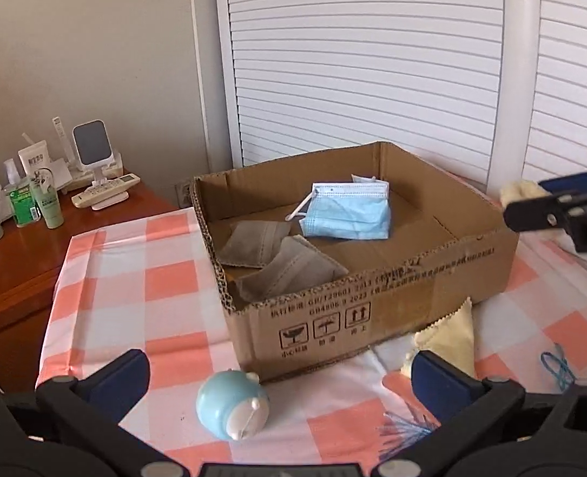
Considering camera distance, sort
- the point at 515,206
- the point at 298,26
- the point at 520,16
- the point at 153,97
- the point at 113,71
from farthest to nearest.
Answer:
the point at 153,97 → the point at 113,71 → the point at 298,26 → the point at 520,16 → the point at 515,206

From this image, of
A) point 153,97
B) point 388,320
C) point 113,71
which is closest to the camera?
point 388,320

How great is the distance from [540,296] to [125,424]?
384 millimetres

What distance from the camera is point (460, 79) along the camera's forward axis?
54.0 cm

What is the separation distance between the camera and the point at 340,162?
50.0 cm

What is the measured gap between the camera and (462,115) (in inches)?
22.26

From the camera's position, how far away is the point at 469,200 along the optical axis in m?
0.370

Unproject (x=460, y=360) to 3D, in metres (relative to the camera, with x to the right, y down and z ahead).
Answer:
(0.128, 0.091, 0.279)

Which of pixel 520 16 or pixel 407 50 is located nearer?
pixel 520 16

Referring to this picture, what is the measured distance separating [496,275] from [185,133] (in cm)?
91.9

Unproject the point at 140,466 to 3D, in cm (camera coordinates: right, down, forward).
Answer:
(-2.6, 3.9, 5.8)

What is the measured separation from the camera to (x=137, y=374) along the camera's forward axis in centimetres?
12.1

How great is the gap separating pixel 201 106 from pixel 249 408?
96.0 centimetres

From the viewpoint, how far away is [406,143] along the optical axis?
2.205 ft

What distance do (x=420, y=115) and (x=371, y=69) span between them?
12.4cm

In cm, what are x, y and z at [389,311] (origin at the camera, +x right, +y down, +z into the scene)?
(7.1, 5.3, 29.0)

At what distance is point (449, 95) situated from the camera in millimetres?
567

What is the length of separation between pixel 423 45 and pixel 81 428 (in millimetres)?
654

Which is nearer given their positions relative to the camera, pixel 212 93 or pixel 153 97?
pixel 153 97

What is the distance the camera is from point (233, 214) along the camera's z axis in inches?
18.88

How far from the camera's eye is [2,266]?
1.761 feet

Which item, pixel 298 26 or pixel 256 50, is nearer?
pixel 298 26

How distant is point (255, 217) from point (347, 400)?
26.4cm
